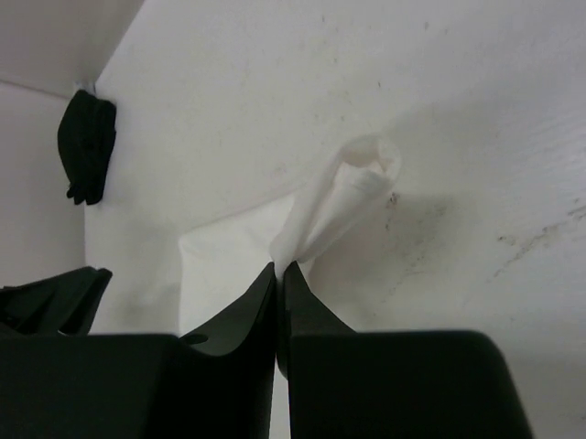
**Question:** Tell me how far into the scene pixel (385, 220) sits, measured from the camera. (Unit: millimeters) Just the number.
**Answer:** 237

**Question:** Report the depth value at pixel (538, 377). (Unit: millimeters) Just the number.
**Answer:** 173

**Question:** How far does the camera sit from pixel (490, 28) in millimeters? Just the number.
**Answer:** 193

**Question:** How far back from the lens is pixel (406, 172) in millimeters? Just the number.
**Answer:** 227

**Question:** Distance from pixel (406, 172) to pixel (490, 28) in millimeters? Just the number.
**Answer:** 88

